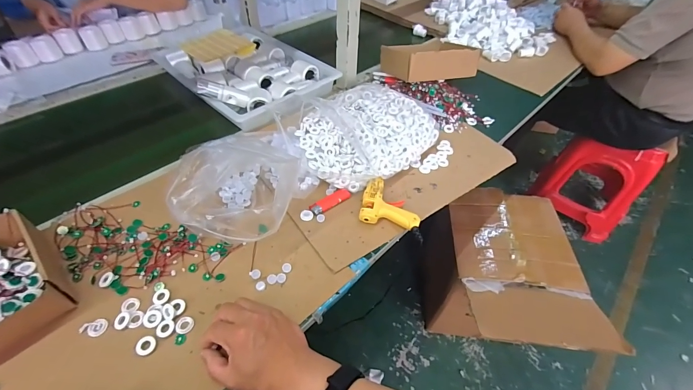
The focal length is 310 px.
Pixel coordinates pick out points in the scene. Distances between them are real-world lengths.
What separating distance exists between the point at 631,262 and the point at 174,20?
6.758 feet

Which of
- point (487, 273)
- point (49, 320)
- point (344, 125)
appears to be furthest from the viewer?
point (487, 273)

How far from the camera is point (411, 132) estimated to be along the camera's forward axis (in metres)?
0.660

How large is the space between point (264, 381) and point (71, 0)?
1.398 meters

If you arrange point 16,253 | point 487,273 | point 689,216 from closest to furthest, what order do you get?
point 16,253, point 487,273, point 689,216

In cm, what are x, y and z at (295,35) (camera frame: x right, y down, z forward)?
(-20.4, -63.5, 124.7)

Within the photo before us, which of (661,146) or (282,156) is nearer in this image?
(282,156)

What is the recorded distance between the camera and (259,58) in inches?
35.59

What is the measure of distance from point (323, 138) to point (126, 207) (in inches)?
15.46

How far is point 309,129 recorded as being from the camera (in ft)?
2.258

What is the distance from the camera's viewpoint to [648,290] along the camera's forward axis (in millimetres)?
1264

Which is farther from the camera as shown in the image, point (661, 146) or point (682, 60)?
point (661, 146)

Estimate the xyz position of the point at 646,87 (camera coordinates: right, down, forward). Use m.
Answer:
(0.945, -0.339, 0.985)

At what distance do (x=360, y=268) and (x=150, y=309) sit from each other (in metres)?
0.311

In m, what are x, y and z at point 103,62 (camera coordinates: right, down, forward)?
(-0.711, -0.388, 0.915)

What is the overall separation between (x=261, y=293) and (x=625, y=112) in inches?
51.14

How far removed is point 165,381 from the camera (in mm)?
391

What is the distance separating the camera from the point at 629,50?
915mm

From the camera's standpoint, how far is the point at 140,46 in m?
1.007

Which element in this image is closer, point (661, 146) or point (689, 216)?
point (661, 146)

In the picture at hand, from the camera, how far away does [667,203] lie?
1.561 metres

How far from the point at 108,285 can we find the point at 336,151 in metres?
0.449

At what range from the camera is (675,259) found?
138.4cm
